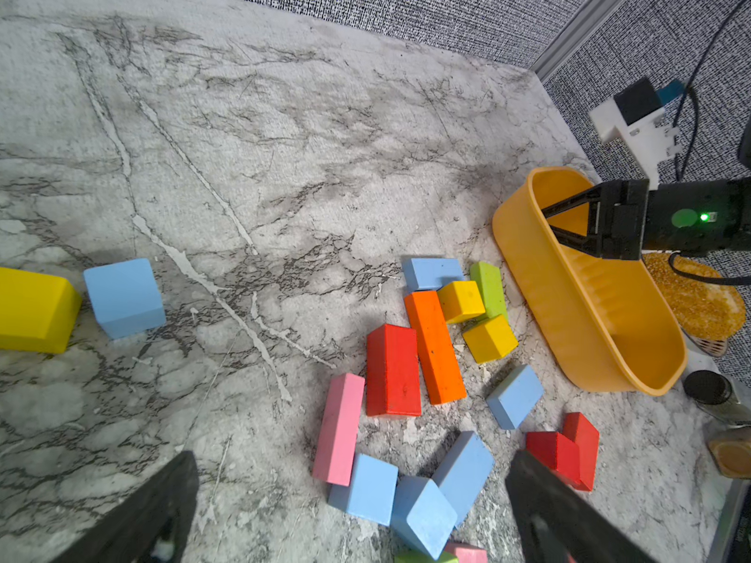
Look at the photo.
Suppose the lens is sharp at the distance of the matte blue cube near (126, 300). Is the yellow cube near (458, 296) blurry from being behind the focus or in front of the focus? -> behind the focus
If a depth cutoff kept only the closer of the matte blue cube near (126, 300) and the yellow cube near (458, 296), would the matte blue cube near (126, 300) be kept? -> yes
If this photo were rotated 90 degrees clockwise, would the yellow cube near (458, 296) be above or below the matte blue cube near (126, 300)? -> below
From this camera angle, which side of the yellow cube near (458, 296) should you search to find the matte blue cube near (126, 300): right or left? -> left
